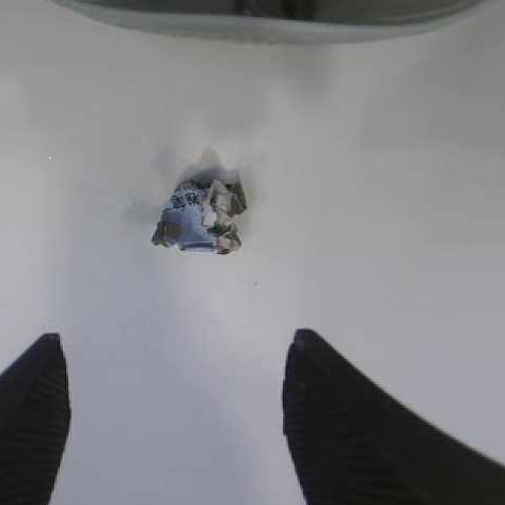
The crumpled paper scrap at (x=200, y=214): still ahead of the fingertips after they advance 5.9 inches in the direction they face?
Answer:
no
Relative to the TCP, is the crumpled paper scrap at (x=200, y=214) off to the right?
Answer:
yes
